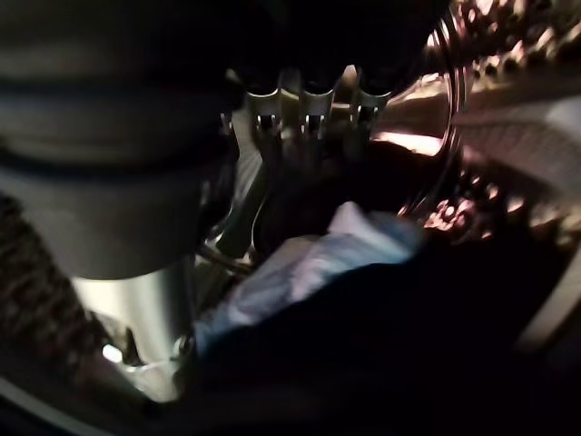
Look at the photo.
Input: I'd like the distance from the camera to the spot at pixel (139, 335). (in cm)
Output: 9.7
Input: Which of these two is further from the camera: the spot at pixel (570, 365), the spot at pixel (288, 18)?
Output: spot at pixel (570, 365)
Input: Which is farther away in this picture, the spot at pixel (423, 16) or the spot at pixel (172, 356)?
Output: spot at pixel (172, 356)
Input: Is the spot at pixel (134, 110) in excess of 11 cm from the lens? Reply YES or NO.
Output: NO
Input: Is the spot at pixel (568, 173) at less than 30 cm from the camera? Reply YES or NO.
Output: YES
